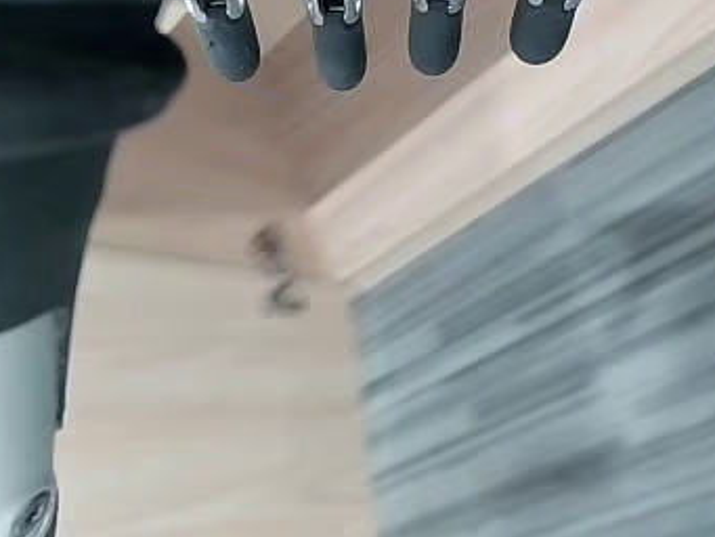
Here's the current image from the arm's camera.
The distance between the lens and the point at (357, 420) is 0.74 m.
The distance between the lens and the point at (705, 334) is 0.59 m.
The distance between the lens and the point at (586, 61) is 0.60 m.
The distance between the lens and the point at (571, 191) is 0.66 m.
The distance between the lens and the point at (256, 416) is 0.61 m.
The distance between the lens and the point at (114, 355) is 0.50 m.
